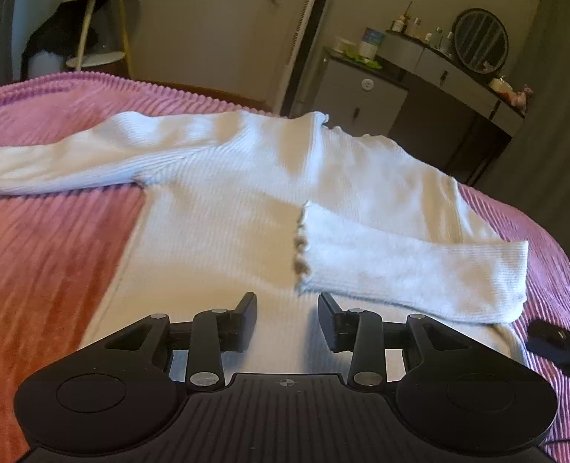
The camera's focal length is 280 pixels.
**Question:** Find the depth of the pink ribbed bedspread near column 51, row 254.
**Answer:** ~6.0 in.

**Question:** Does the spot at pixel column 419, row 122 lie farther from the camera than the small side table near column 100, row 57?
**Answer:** Yes.

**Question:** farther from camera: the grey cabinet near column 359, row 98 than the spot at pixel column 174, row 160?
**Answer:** Yes.

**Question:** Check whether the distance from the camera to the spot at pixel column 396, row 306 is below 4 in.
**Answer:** No.

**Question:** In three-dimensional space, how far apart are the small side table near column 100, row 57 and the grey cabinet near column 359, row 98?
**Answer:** ~59.2 in.

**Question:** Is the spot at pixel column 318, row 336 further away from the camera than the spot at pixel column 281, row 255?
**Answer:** No.

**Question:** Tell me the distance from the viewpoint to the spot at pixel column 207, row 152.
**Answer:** ~10.0 in.

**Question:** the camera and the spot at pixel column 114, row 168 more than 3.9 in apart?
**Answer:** Yes.

